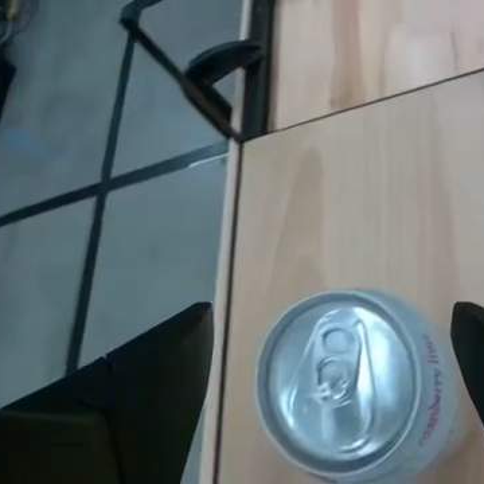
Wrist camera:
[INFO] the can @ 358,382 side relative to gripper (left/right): Right.
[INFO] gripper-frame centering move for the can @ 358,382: Right: 10 millimeters and down: 29 millimeters.
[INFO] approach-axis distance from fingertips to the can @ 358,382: 14 millimeters.
